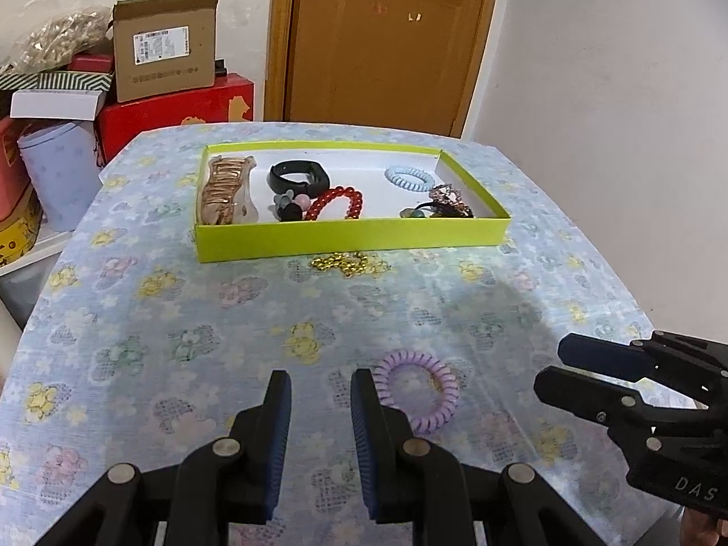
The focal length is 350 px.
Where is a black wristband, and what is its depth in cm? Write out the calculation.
Position in the image: (319, 182)
Opposite edges: (268, 174), (329, 181)
Size in the image = sqrt((329 - 268)**2 + (181 - 174)**2) = 61 px
Actual size ~ 5.9 cm
Distance = focal length * actual size / size in the image = 350 * 5.9 / 61 = 33.9 cm
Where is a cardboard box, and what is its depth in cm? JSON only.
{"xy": [164, 39], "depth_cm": 58.0}
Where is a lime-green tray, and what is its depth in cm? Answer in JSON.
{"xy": [369, 234], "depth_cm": 26.6}
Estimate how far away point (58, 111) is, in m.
0.490
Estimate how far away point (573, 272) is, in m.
0.300
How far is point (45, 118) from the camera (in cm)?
49.2
